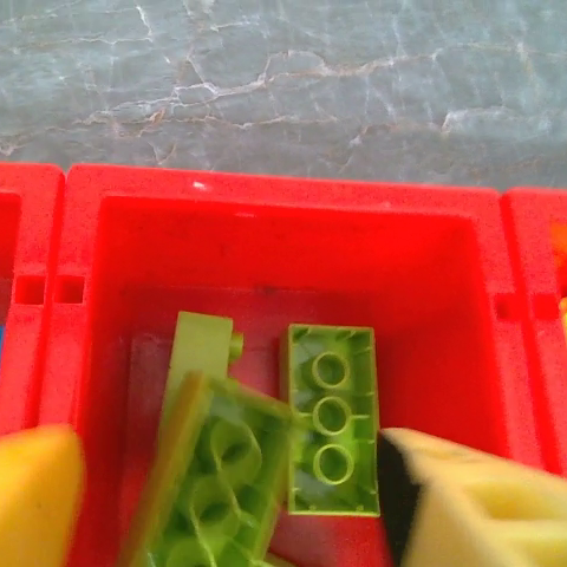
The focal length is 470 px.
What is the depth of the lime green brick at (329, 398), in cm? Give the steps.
True size ≈ 6.3 cm
Endpoints: (326, 327), (336, 514)
Size in pixels = √((336 − 326)² + (514 − 327)²) = 187 px
Distance from the camera = focal length × true size ÷ size in pixels = 470 × 6.3 ÷ 187 = 15.8 cm
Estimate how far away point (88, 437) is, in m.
0.111
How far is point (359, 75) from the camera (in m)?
0.232
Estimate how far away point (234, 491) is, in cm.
12.2
